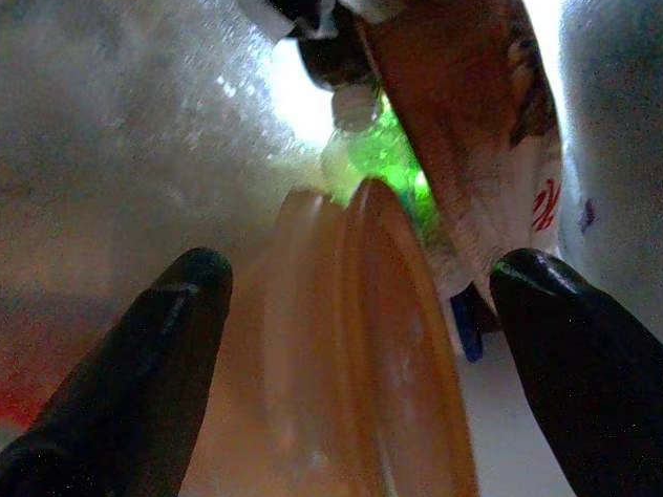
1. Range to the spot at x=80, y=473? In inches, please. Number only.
2.1
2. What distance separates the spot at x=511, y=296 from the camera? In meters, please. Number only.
0.091
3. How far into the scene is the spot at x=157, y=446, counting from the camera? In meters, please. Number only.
0.066
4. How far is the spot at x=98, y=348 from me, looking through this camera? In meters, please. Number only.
0.065
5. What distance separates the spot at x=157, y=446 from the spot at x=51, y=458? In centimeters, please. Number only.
1.6
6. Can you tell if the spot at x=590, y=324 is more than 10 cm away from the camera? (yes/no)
no
